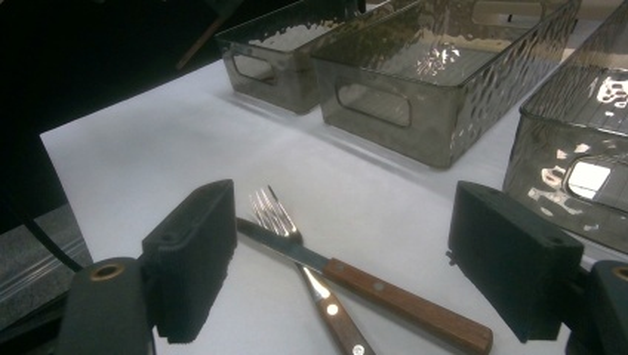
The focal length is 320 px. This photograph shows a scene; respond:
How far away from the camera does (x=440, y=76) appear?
1.294 feet

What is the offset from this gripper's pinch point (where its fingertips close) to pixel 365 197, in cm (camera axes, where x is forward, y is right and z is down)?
(15.1, 3.3, 1.0)

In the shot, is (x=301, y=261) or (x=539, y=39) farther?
(x=539, y=39)

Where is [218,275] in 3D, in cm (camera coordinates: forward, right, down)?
(8.3, -2.5, 2.6)

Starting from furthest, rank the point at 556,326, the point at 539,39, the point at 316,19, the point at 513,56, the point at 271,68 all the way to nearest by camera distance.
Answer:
the point at 316,19, the point at 271,68, the point at 539,39, the point at 513,56, the point at 556,326

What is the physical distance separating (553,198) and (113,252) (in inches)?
12.76

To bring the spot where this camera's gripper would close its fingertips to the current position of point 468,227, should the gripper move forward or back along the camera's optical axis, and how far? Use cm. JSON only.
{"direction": "back", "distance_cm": 2.2}

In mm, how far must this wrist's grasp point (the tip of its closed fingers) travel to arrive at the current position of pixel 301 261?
116

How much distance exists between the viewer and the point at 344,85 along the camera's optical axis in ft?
0.972

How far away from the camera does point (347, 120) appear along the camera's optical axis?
32.6 cm

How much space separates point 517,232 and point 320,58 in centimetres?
26.2

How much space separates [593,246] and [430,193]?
10.3cm

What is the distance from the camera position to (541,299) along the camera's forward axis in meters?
0.069

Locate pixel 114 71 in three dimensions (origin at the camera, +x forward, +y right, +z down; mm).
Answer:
(1014, -630, -336)

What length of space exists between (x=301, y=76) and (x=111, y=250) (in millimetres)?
244

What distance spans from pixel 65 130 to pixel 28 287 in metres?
1.112

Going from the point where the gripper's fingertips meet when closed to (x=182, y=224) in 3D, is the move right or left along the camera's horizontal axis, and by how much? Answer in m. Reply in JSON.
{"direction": "left", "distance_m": 0.038}

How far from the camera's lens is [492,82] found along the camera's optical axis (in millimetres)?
255

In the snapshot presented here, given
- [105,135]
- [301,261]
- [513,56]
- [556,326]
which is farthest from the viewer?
[105,135]

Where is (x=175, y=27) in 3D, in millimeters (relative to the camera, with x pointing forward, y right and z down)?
(1021, -440, -480)

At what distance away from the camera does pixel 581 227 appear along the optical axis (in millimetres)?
197

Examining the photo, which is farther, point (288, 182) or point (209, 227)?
point (288, 182)

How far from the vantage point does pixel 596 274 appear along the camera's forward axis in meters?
0.061

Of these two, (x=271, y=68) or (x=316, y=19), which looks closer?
(x=271, y=68)

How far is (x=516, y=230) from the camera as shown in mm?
73

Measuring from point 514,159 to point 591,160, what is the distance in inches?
1.51

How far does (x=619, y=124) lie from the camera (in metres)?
0.274
